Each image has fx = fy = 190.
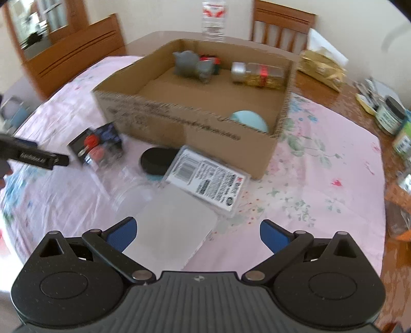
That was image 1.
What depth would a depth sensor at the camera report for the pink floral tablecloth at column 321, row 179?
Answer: 223 mm
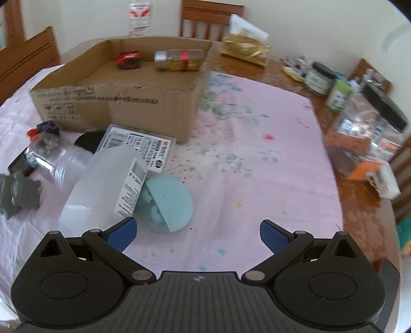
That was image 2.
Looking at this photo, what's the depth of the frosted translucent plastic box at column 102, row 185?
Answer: 142 mm
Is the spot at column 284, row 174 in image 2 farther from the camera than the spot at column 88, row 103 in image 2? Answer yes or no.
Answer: yes
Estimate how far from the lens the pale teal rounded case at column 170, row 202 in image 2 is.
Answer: 169 mm
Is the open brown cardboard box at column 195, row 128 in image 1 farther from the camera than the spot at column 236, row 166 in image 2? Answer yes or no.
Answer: no
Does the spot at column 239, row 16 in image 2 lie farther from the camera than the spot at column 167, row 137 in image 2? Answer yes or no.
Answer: yes
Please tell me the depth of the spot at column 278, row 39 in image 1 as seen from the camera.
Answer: 865 mm
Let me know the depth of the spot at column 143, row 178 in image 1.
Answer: 230 mm
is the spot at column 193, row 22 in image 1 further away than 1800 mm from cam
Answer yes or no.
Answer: no
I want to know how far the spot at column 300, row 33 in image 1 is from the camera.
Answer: 769 mm
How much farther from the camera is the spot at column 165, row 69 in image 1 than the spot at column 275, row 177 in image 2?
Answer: 121 mm
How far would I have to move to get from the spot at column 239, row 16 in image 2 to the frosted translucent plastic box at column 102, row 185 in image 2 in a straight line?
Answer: 1252 mm
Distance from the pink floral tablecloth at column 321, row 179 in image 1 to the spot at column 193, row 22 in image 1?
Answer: 1398 mm
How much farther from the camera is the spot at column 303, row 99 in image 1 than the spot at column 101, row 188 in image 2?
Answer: 181 mm
